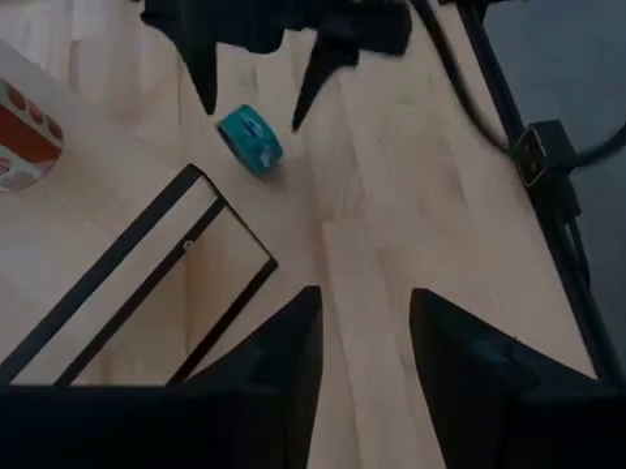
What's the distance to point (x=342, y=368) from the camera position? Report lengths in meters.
0.350

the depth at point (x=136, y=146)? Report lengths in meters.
0.282

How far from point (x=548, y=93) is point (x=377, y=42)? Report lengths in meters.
1.438

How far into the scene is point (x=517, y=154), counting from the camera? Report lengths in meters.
0.381

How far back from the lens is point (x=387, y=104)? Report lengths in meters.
0.441

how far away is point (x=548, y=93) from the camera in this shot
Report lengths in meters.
1.390

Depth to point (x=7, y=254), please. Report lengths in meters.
0.263

